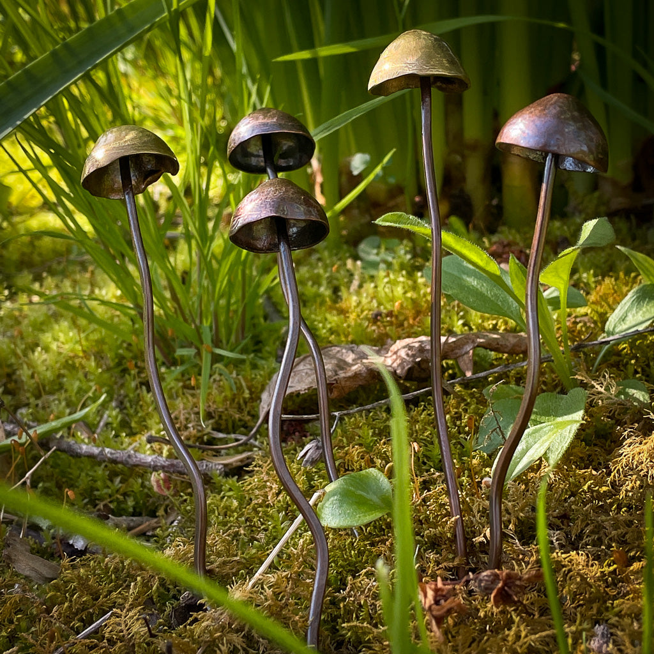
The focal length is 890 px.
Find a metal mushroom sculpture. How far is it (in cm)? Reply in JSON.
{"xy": [446, 76], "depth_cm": 26.3}
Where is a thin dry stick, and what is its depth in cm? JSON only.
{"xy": [283, 541], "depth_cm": 25.3}
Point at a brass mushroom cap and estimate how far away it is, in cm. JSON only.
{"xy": [556, 135], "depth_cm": 22.6}
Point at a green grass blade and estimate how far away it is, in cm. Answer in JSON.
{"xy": [403, 528], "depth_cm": 19.1}
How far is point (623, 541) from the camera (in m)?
0.249
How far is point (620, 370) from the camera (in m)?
0.314
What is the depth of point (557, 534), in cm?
25.1
